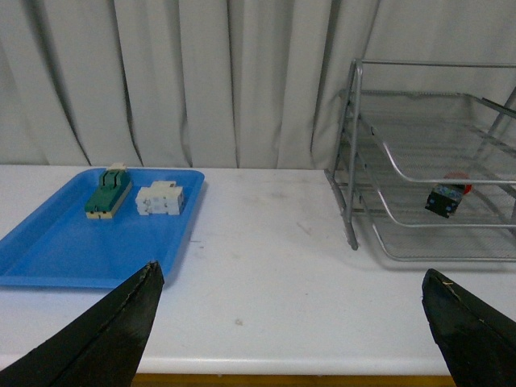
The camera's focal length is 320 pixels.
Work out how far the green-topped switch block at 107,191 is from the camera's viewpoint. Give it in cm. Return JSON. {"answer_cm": 60}
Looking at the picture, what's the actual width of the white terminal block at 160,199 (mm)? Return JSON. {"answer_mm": 84}
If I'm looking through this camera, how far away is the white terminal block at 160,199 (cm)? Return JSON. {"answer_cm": 58}
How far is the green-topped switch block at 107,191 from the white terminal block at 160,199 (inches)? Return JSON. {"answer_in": 4}
